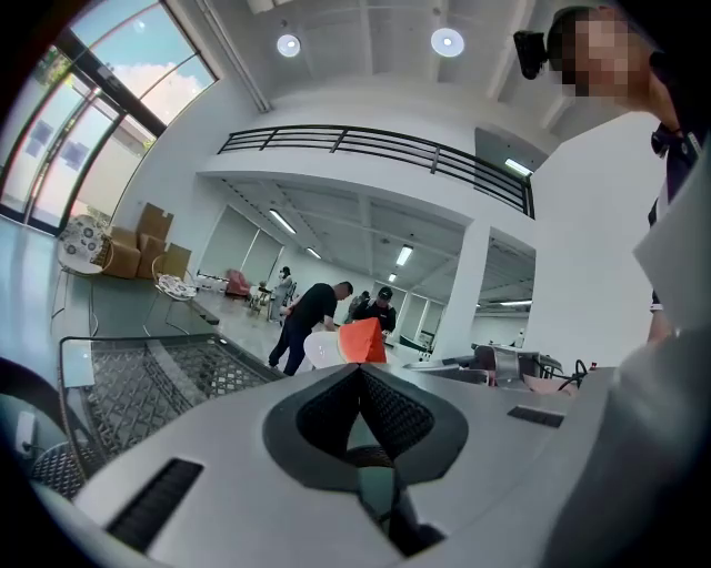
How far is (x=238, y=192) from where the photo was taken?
132.65 inches

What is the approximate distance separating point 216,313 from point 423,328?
5765 millimetres

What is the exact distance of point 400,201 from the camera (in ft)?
5.810

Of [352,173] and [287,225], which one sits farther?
[287,225]

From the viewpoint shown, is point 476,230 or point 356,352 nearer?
point 356,352

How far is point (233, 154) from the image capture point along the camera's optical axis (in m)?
2.159

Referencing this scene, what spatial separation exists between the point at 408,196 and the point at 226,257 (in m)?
4.685

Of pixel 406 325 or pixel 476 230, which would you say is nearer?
pixel 476 230

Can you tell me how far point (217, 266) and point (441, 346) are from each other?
16.811 ft

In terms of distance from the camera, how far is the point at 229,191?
10.450ft

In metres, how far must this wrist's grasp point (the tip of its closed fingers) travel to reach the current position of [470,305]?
1.676

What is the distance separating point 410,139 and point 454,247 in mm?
1895

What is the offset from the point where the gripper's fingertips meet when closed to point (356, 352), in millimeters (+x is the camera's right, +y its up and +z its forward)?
(-10, -28, 76)

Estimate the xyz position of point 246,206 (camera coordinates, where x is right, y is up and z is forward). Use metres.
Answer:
(-3.042, 2.068, 3.852)

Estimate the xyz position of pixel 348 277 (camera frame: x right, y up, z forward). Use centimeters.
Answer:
(-31.0, 15.2, 541.2)

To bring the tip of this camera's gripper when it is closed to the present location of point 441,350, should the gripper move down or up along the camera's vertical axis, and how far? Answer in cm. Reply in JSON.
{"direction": "down", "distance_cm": 57.0}

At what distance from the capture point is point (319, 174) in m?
1.815

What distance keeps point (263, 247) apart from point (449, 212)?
214.91 inches

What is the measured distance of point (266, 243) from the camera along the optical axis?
516.1cm

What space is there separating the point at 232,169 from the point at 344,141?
1884 mm

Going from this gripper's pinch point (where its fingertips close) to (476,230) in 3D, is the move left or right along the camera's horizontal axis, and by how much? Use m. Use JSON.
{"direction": "right", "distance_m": 1.237}

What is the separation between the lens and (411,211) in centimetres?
221.0

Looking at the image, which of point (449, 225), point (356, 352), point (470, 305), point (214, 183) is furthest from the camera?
point (214, 183)

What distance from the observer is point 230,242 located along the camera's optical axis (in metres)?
3.852

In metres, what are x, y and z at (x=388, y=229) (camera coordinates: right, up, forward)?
(0.568, 1.003, 3.026)

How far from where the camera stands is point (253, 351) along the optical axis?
7.075 ft

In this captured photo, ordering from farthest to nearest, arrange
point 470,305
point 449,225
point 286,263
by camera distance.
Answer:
point 286,263 > point 449,225 > point 470,305
